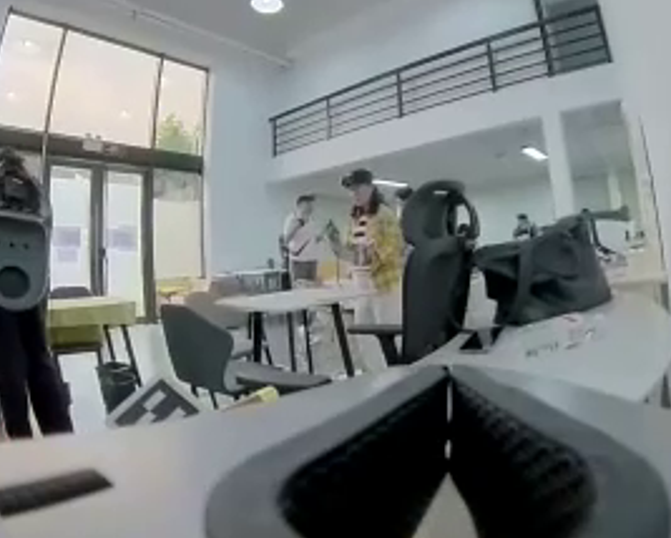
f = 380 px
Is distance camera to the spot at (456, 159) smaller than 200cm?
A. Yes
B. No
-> B
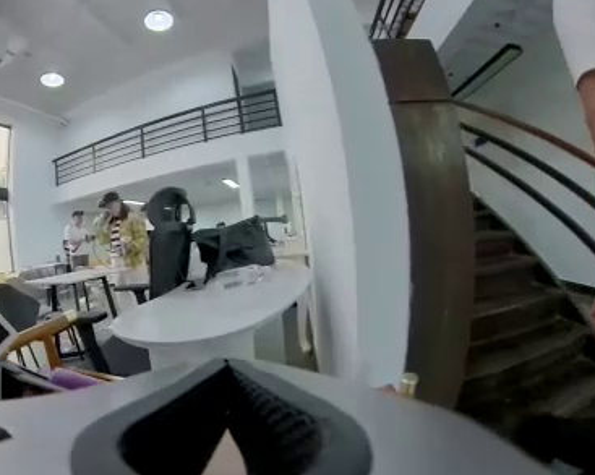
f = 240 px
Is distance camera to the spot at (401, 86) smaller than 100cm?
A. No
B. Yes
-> B
